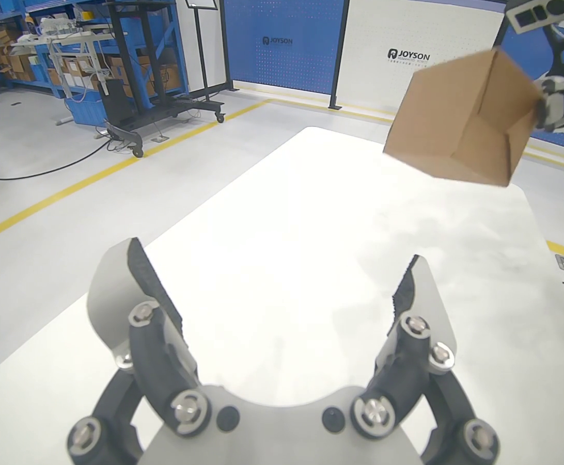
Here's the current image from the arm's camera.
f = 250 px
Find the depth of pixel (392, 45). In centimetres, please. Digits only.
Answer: 244
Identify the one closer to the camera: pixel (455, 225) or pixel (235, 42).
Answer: pixel (455, 225)
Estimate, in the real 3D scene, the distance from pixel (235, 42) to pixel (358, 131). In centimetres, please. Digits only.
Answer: 205
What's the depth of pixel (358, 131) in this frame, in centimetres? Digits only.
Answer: 252
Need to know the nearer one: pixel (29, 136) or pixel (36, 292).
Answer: pixel (36, 292)
